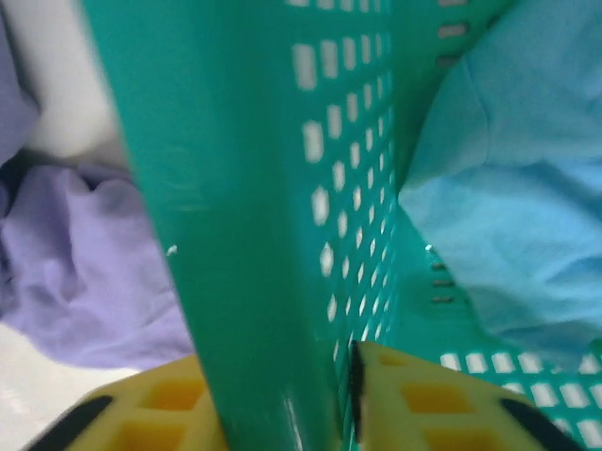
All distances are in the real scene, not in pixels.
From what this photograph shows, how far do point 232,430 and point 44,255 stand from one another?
0.464 feet

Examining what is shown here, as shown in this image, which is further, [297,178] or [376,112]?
[376,112]

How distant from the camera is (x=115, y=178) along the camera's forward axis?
15.6 cm

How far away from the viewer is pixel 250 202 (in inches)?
1.76

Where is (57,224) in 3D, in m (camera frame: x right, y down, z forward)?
(-0.107, -0.001, 0.163)

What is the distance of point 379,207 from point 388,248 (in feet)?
0.090

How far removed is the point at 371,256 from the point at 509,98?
0.069m

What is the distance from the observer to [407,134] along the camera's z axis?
13.7 centimetres

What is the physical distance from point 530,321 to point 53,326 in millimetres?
218

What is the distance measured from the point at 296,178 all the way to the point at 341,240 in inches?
1.12

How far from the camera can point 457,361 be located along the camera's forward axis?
0.165 m

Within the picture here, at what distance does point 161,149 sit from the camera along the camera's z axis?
0.042 meters

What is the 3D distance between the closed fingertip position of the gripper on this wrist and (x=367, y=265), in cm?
3.0

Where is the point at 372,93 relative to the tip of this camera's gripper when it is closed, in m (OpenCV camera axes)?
(0.019, -0.070, 0.007)

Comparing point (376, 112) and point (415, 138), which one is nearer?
point (376, 112)

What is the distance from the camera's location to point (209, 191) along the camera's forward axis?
4.4 centimetres

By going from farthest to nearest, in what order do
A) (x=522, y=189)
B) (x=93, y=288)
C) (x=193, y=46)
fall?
(x=93, y=288)
(x=522, y=189)
(x=193, y=46)

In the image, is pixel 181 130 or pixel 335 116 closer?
pixel 181 130

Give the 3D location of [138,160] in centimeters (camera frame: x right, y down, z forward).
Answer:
(-1.9, -0.8, 4.3)

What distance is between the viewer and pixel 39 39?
13.6 centimetres

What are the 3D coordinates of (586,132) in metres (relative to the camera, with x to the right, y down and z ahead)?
(0.090, -0.029, 0.115)

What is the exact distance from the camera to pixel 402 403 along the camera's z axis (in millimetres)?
62

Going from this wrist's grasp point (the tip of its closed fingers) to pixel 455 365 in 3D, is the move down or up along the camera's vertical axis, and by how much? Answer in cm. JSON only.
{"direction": "down", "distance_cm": 2.9}

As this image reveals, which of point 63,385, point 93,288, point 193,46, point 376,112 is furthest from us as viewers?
point 63,385

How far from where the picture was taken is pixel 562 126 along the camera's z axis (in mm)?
116

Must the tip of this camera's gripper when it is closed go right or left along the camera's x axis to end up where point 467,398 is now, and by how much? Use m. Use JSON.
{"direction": "right", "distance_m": 0.028}
